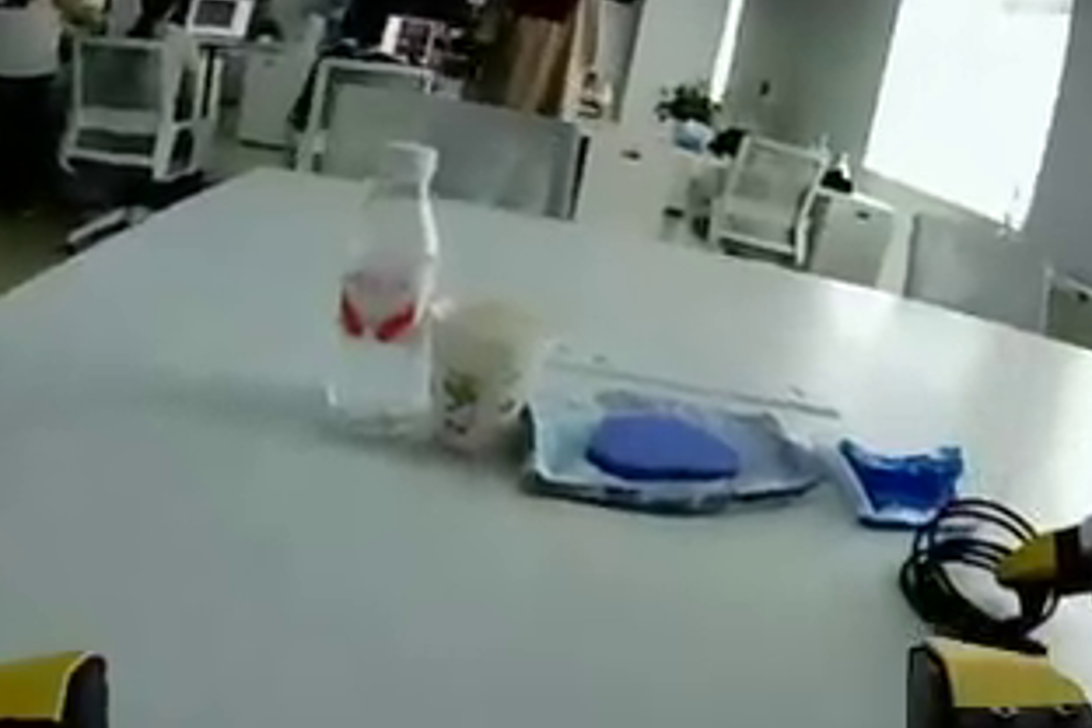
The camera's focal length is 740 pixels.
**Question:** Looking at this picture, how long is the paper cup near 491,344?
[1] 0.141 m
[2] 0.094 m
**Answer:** 2

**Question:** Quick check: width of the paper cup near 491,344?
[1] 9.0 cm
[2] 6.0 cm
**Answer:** 2

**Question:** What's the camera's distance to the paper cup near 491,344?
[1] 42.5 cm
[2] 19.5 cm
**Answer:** 1

